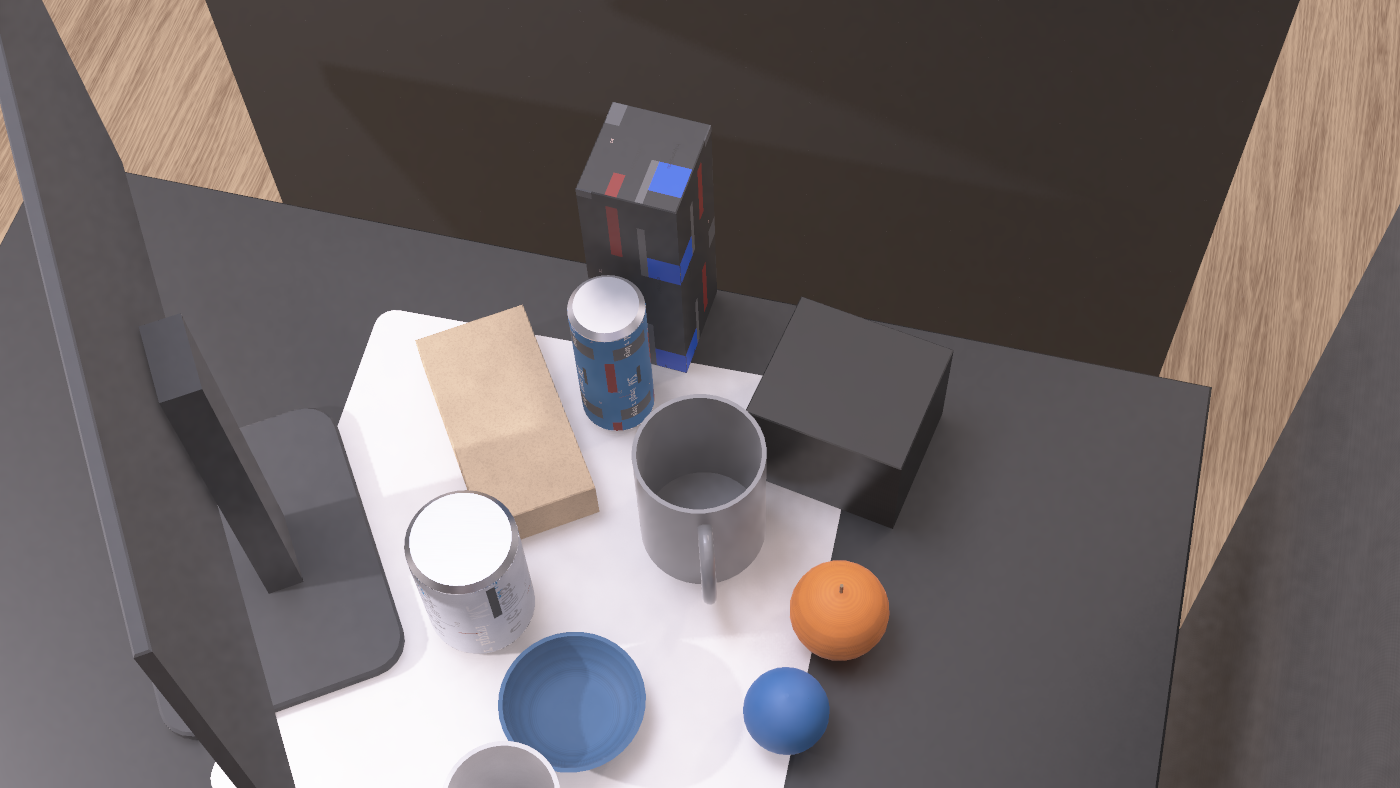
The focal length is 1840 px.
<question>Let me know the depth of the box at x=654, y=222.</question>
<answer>Approximately 4 feet</answer>
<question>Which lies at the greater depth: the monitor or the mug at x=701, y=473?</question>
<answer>The mug</answer>
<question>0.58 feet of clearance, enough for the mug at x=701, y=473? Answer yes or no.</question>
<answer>Yes</answer>
